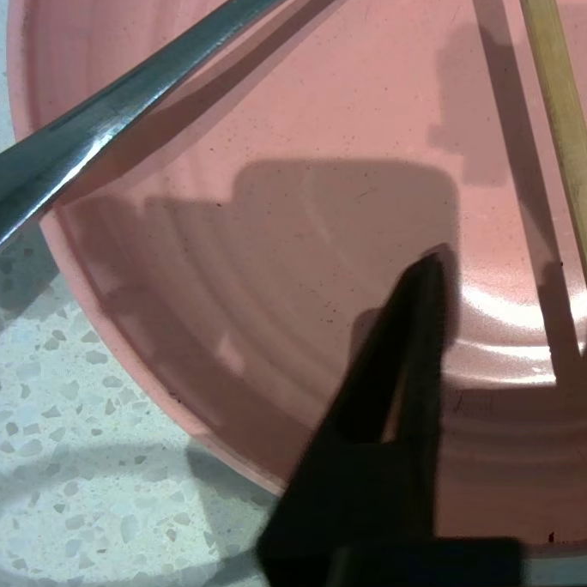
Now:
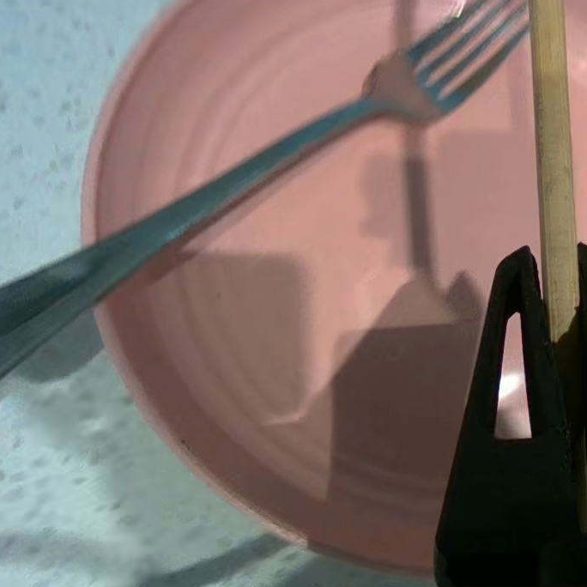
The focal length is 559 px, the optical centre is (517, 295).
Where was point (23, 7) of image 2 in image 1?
out of view
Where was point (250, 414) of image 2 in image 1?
[268, 352]
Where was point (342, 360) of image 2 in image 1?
[379, 281]
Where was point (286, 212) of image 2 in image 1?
[296, 96]
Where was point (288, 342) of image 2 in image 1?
[311, 261]
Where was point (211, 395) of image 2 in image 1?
[218, 331]
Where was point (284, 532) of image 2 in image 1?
hidden
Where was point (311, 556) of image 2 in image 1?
hidden
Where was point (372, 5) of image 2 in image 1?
out of view
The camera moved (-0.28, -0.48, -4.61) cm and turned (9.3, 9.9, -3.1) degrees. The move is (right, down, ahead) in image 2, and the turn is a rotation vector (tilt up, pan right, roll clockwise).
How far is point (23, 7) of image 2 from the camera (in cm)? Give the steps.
In image 1: out of view, so can't triangulate
Estimated depth ≈ 17.9 cm
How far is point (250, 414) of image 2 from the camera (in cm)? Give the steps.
In image 1: (268, 352)
Lens distortion: small
Without the rotation = (268, 352) rotated by (-9.3, -9.9, 3.1) degrees = (125, 439)
Shift in x = 125 − 250 = -125 px
Pixels from centre = 125 − 517 = -392 px
Depth = (focal length × move right − pixels from centre × move ahead) ÷ shift = (559 × (-0.28) − (-392) × (-4.61)) ÷ (-125) = (-156.52 − 1807.12) ÷ (-125) = -1963.64 ÷ (-125) = 15.7 cm
